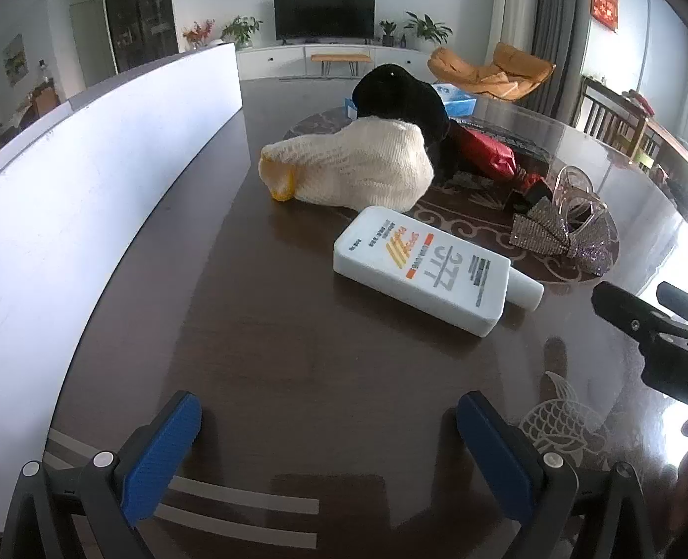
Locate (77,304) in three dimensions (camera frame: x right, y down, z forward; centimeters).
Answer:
(-14.5, 1.0, 12.1)

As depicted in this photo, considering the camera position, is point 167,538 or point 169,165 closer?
point 167,538

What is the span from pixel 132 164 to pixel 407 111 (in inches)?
7.21

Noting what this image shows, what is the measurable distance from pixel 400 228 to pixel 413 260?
2.3 centimetres

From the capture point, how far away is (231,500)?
0.08 meters

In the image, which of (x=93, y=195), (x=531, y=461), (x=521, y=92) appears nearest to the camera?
(x=531, y=461)

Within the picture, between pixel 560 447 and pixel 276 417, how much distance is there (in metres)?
0.12

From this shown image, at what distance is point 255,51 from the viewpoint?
2126 mm

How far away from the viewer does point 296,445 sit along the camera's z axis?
100 millimetres

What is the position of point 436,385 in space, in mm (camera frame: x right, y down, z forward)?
(38, 43, 117)

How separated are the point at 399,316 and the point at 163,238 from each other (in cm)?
15.7

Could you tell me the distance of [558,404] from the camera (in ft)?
0.36

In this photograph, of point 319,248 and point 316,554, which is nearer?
point 316,554

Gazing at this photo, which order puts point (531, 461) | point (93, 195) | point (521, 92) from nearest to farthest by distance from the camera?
1. point (531, 461)
2. point (93, 195)
3. point (521, 92)

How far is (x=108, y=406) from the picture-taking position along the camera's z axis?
0.10 m

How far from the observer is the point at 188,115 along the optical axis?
23.6 centimetres

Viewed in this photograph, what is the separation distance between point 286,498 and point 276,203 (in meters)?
0.17

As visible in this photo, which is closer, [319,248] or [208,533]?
[208,533]

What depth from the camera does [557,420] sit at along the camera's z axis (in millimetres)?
104

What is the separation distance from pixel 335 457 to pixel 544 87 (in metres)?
3.01

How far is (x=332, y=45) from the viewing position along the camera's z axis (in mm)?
2095

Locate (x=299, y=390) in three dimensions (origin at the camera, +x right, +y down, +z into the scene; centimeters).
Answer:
(-1.7, 4.4, 11.5)

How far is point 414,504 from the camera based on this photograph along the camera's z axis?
0.09m
